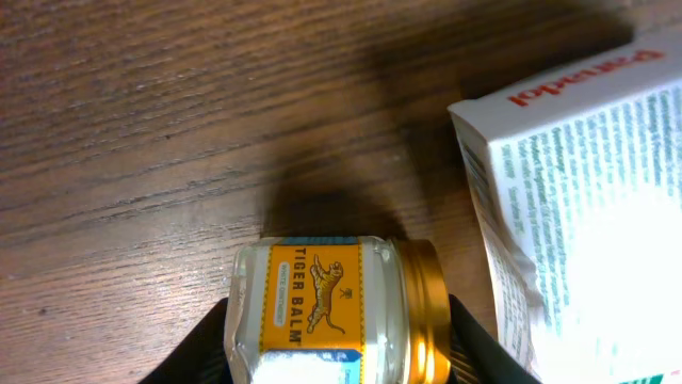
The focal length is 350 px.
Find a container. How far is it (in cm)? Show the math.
Pixel: (339, 309)
Edges: (228, 310), (449, 310)
Span in pixels = 449 - 228 = 221 px
Real span ≈ 4.8 cm
Depth = focal length * real span / span in pixels = 350 * 4.8 / 221 = 7.6 cm
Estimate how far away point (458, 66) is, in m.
0.084
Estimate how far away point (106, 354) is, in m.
0.130
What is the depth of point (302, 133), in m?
0.091
